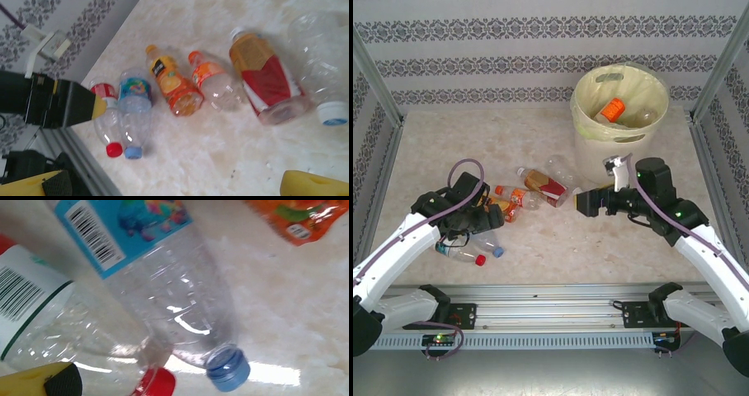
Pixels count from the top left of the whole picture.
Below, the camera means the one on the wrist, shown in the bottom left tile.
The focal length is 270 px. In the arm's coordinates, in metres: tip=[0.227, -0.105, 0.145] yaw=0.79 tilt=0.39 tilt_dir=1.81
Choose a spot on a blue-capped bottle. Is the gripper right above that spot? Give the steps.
Blue-capped bottle: at (145, 248)
Going straight down, the gripper lands at: (188, 319)
Gap right in the image ≈ -0.025 m
Gap up in the image ≈ 0.043 m
Image right, in the arm's axes = (cos(yaw), sin(yaw)) = (cos(0.79), sin(0.79)) = (0.704, 0.710)
Image up, in the arm's axes = (-sin(yaw), cos(yaw)) = (-0.710, 0.704)
Move = gap right × image right + gap up × image up = -0.025 × (0.704, 0.710) + 0.043 × (-0.710, 0.704) = (-0.048, 0.013) m
Target = tip + move = (0.227, -0.105) + (-0.048, 0.013) = (0.179, -0.092) m
Distance to move = √((-0.048)² + 0.013²) = 0.050 m
Lined up (within 0.02 m)? 0.050 ≥ 0.02, so no
